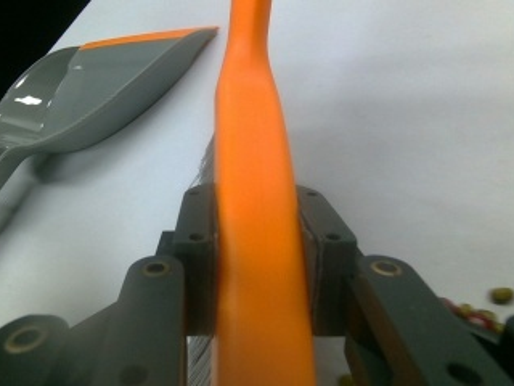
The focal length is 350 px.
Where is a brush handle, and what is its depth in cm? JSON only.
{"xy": [252, 103], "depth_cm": 9.7}
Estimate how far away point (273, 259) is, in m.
0.080
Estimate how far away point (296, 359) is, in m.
0.070
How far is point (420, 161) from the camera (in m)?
0.133
